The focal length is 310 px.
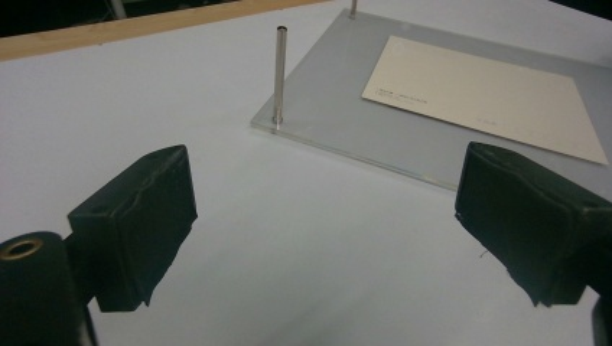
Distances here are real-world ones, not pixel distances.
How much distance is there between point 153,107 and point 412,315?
21.4cm

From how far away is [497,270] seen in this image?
0.518ft

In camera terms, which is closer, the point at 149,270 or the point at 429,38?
the point at 149,270

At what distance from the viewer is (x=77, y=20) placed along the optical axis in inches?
59.25

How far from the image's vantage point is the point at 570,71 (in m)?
0.327

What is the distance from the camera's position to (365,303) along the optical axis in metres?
0.141

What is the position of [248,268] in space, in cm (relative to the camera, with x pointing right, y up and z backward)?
(-2.7, -4.6, -14.9)

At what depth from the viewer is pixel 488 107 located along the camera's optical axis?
26.2 cm

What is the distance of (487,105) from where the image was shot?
10.36 inches

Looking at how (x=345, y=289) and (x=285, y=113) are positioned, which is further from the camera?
(x=285, y=113)

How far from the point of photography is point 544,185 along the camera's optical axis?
0.222ft

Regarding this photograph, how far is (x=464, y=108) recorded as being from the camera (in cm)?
25.7

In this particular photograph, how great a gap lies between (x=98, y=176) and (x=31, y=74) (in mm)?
141

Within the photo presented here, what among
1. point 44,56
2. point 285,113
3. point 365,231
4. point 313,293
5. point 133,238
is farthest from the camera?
point 44,56

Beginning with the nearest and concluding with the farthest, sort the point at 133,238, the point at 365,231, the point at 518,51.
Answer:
1. the point at 133,238
2. the point at 365,231
3. the point at 518,51

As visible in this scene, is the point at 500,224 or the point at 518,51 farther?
the point at 518,51

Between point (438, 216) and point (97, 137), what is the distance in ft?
0.716

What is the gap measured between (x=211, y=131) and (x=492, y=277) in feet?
0.613

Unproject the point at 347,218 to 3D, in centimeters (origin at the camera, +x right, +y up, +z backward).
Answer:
(2.3, -2.6, -17.3)

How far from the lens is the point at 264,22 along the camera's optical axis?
34.9cm

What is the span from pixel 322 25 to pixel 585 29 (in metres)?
0.373

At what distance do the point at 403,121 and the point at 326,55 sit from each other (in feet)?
0.376

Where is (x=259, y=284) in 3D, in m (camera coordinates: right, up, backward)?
(-0.021, -0.052, -0.144)
